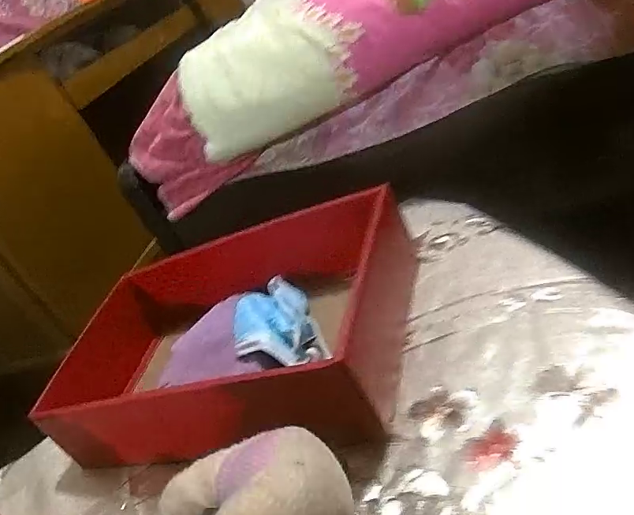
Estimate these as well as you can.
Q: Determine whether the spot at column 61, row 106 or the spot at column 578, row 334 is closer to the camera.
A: spot at column 578, row 334
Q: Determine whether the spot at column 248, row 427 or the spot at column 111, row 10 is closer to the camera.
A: spot at column 248, row 427
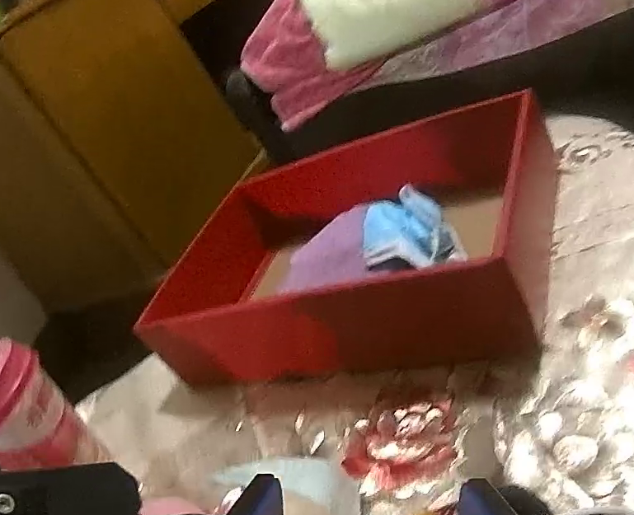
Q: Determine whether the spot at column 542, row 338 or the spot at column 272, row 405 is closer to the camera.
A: spot at column 542, row 338
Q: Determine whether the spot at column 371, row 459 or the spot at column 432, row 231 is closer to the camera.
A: spot at column 371, row 459
